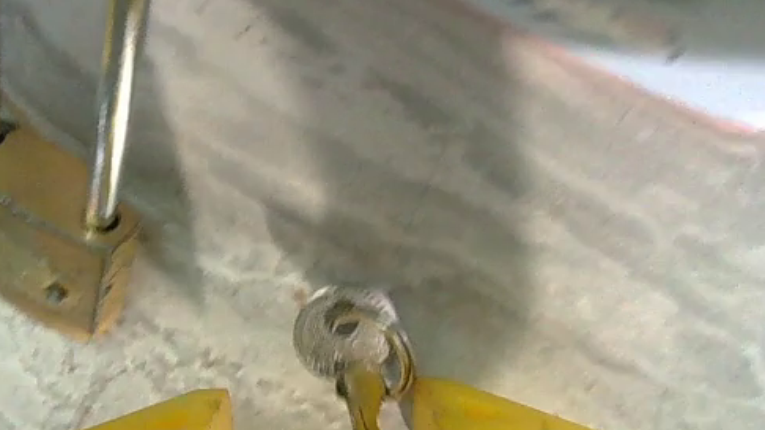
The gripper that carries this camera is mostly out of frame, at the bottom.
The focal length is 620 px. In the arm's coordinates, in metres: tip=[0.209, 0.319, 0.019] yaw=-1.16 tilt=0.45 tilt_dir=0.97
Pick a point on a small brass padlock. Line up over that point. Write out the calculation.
Small brass padlock: at (41, 229)
Where the gripper would land: (329, 404)
Error right in the image: about -0.033 m
Error up in the image: about 0.031 m
Image right, in the arm's axes = (cos(yaw), sin(yaw)) = (cos(-1.16), sin(-1.16)) = (0.399, -0.917)
Image up, in the arm's axes = (-sin(yaw), cos(yaw)) = (0.917, 0.399)
Move = error right * image right + error up * image up = -0.033 * (0.399, -0.917) + 0.031 * (0.917, 0.399) = (0.015, 0.043) m
New position = tip + move = (0.209, 0.319) + (0.015, 0.043) = (0.224, 0.362) m
Distance to move = sqrt(0.015^2 + 0.043^2) = 0.046 m
Lined up to begin with (within 0.02 m)? 0.046 >= 0.02, so no
